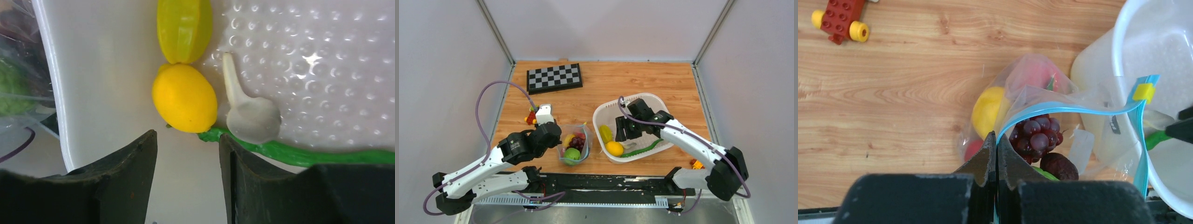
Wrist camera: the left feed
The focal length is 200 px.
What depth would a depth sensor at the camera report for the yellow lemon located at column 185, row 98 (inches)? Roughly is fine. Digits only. 8
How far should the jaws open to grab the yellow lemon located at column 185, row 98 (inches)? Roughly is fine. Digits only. 3
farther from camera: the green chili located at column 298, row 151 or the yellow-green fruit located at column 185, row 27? green chili
